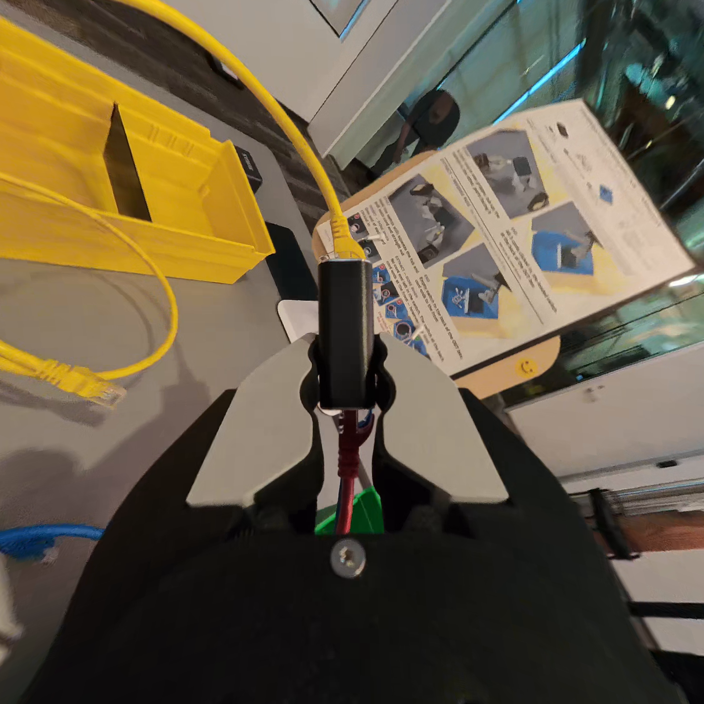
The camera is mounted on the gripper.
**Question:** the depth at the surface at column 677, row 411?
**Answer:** Maybe 2.879 meters.

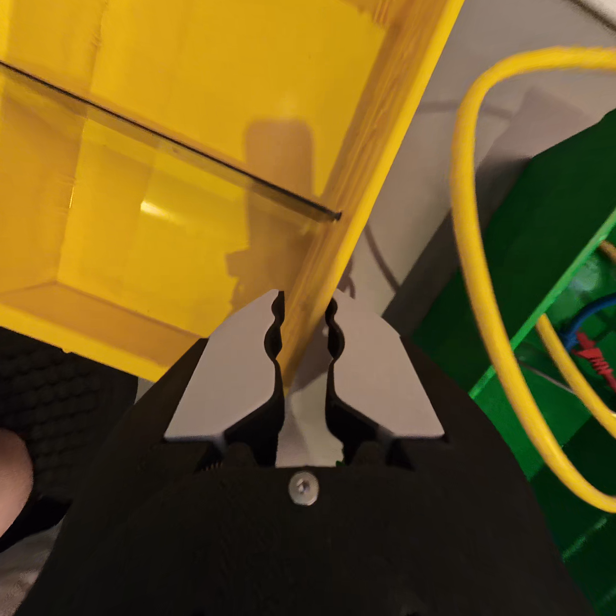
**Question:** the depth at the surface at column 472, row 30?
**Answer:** Maybe 0.171 meters.

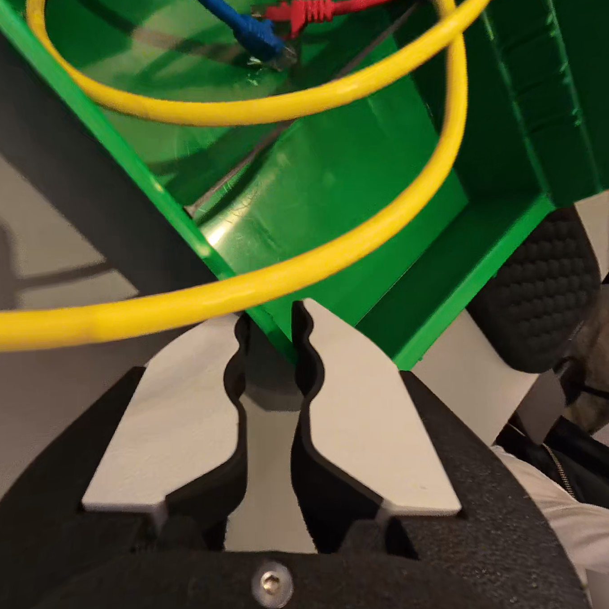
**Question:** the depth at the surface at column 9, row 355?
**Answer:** Maybe 0.161 meters.

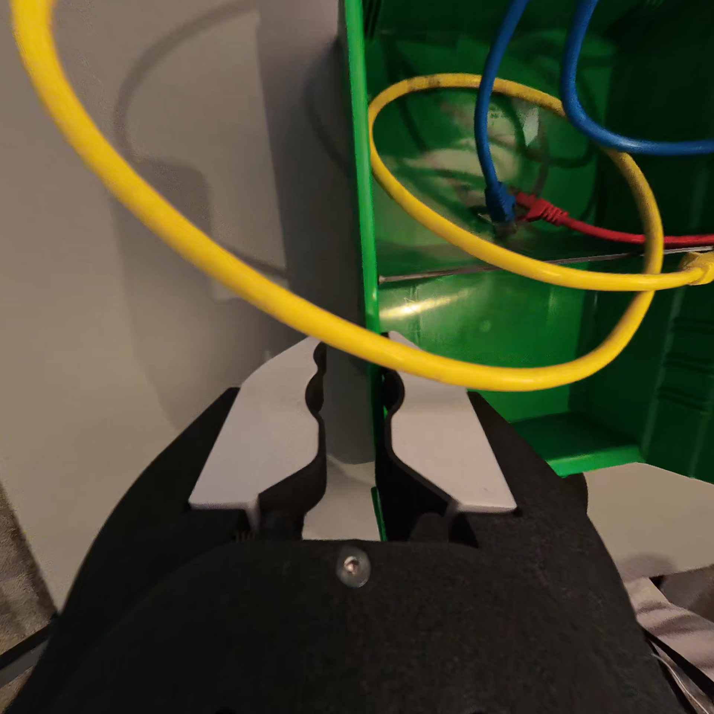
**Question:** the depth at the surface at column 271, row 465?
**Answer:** Maybe 0.070 meters.

